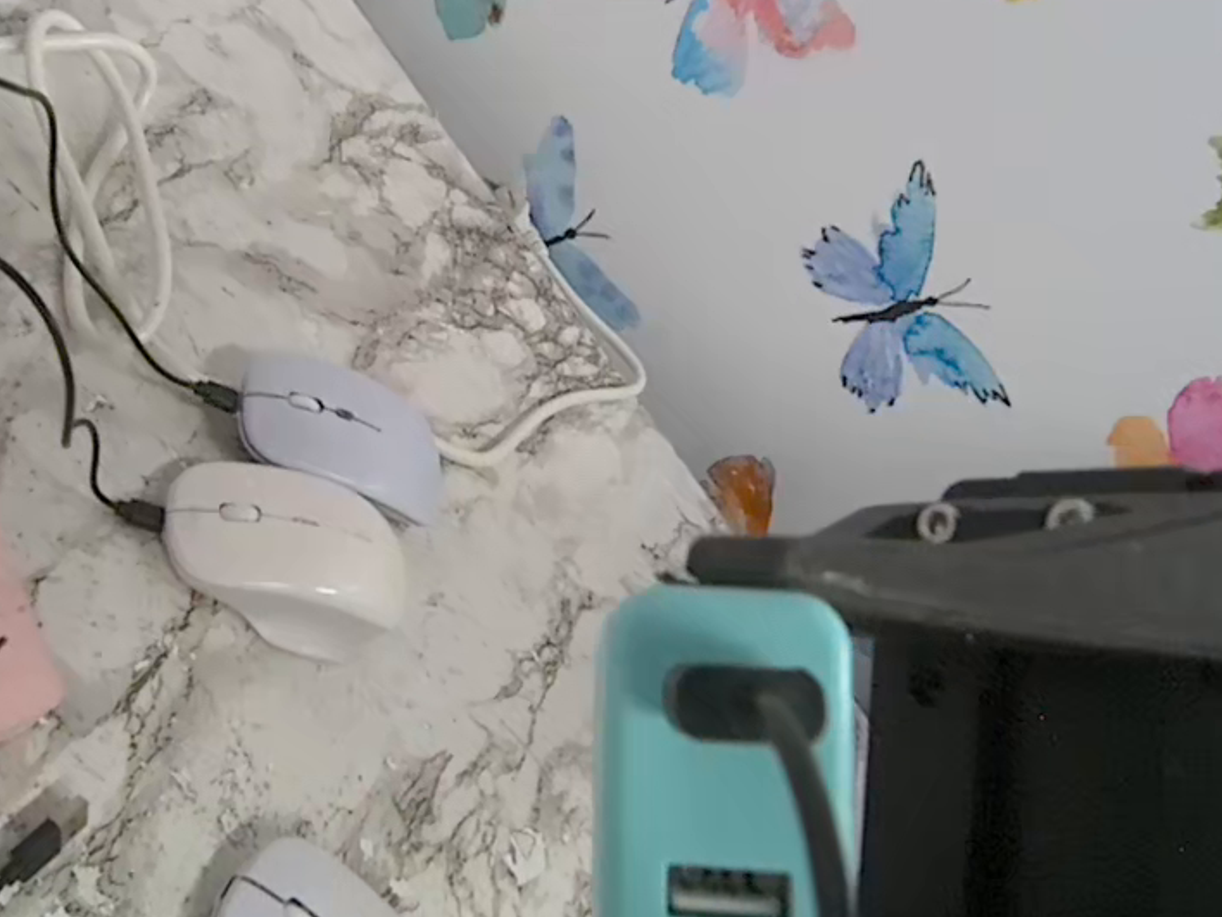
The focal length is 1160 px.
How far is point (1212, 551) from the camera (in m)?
0.14
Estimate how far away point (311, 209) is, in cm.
61.2
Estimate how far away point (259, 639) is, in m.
0.46
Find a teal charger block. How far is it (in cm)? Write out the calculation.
Location: (710, 904)
Edge pixels: (598, 802), (857, 809)
Span in pixels = √((857 - 598)² + (809 - 802)²) = 259 px
Physical span ≈ 2.5 cm
Depth = focal length · physical span / span in pixels = 1160 · 2.5 / 259 = 11.2 cm
